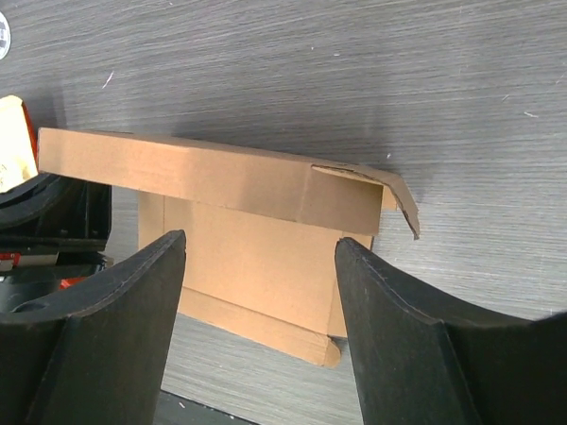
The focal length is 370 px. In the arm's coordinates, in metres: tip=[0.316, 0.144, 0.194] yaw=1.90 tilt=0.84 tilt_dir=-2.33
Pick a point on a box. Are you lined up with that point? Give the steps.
Box: at (297, 195)
Going straight down, the gripper lands at: (294, 224)
Error right in the picture ≈ 0.000 m
Error up in the picture ≈ 0.014 m
Picture right, in the arm's axes = (cos(yaw), sin(yaw)) = (cos(1.90), sin(1.90)) = (-0.323, 0.946)
Picture up, in the arm's axes = (-sin(yaw), cos(yaw)) = (-0.946, -0.323)
Move = error right × picture right + error up × picture up = 0.000 × (-0.323, 0.946) + 0.014 × (-0.946, -0.323) = (-0.013, -0.005) m
New position = tip + move = (0.316, 0.144) + (-0.013, -0.005) = (0.303, 0.139) m
Length of the move = √((-0.013)² + (-0.005)²) = 0.014 m
Lined up (within 0.02 m)? 0.014 < 0.02, so yes
